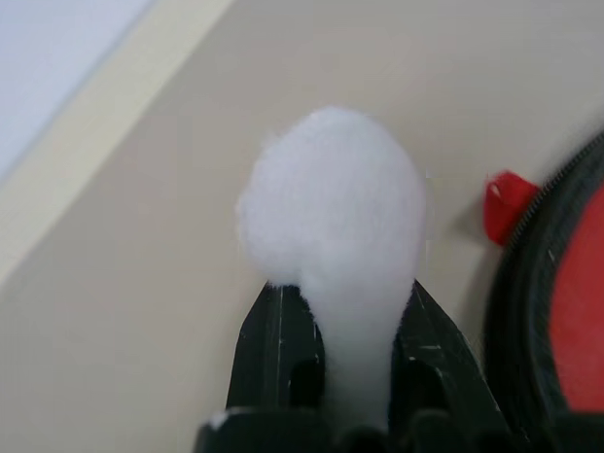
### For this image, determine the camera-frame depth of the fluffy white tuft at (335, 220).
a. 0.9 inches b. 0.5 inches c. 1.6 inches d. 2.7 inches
d

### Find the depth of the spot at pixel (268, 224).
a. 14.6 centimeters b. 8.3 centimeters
b

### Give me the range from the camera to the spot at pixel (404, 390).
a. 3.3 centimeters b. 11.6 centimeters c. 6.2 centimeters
c

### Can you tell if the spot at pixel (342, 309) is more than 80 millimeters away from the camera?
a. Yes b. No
b

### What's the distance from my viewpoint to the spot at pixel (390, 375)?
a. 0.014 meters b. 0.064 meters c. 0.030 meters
b

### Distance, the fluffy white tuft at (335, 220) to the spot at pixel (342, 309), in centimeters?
1.5 centimeters.

